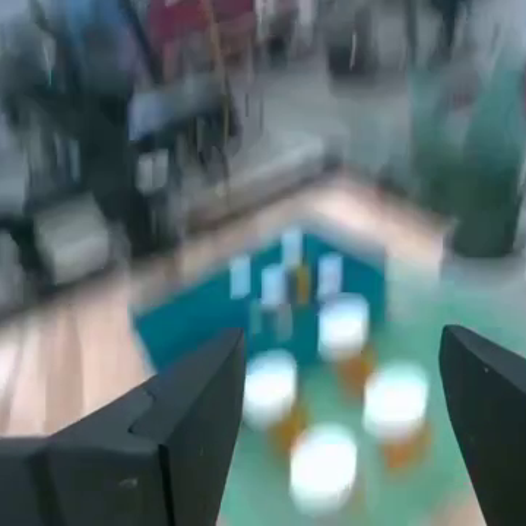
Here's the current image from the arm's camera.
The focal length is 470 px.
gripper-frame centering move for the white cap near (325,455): Right 1cm, then down 18cm.
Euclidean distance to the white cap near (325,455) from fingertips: 24cm.
